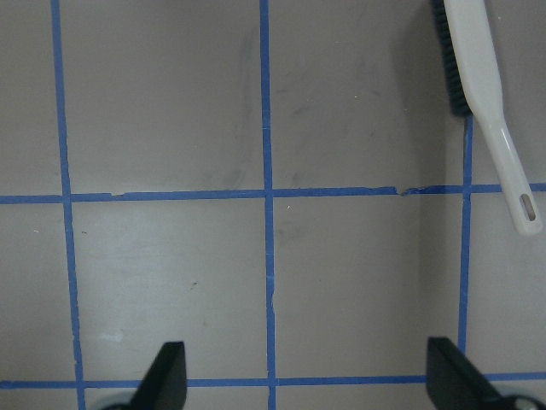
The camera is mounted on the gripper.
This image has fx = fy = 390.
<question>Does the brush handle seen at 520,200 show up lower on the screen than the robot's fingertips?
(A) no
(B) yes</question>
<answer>(A)</answer>
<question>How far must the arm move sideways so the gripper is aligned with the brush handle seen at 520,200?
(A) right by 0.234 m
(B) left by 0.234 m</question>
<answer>(A)</answer>
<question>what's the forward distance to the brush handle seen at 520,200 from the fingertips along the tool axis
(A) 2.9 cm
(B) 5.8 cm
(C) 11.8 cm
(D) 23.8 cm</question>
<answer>(D)</answer>
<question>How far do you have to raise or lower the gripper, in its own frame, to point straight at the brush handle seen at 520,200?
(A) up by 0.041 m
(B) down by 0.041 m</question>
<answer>(A)</answer>
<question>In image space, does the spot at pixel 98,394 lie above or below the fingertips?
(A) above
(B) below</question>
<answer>(B)</answer>
